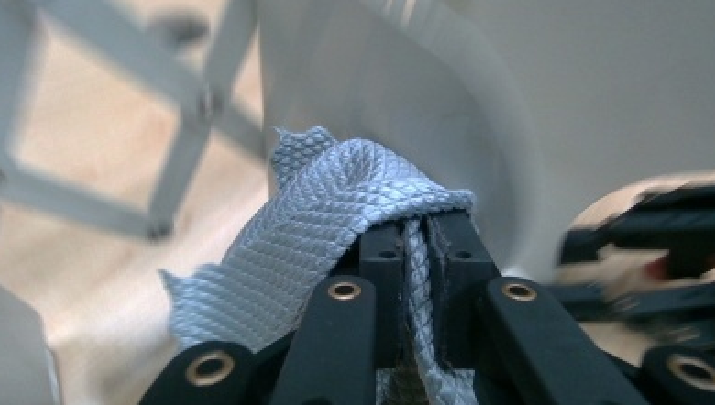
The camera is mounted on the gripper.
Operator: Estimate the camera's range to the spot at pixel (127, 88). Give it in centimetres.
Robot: about 31.7 centimetres
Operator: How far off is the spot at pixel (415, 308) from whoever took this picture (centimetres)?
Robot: about 8.1 centimetres
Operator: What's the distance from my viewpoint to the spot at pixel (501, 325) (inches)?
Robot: about 2.4 inches
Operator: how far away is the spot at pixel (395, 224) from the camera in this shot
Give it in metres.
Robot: about 0.091 metres
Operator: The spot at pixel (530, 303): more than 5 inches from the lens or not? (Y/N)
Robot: N
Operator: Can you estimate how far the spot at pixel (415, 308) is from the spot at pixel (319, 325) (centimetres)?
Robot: about 2.7 centimetres
